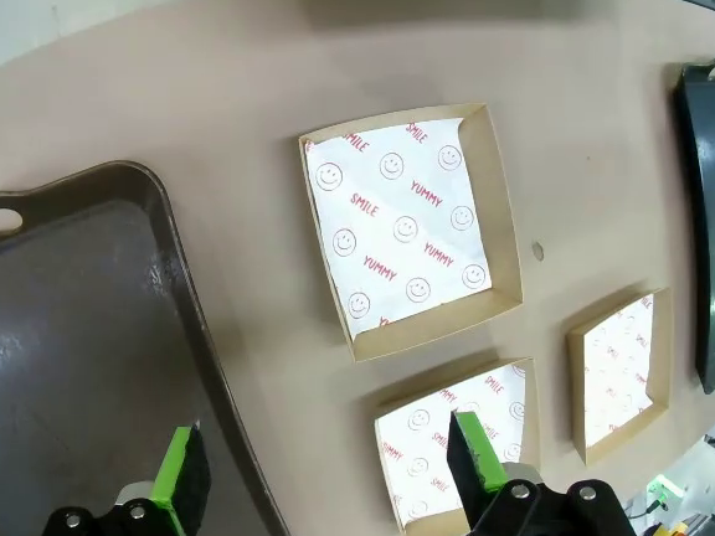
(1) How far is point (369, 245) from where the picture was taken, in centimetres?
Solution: Close to 30.3 cm.
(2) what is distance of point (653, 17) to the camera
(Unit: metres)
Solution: It's 0.377 m away.
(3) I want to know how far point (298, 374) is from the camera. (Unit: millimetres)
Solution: It's about 303 mm away.
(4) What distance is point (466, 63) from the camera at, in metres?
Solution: Roughly 0.317 m from the viewpoint.
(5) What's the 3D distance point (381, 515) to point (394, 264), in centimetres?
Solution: ~21.0 cm
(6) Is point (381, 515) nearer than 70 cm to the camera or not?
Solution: Yes
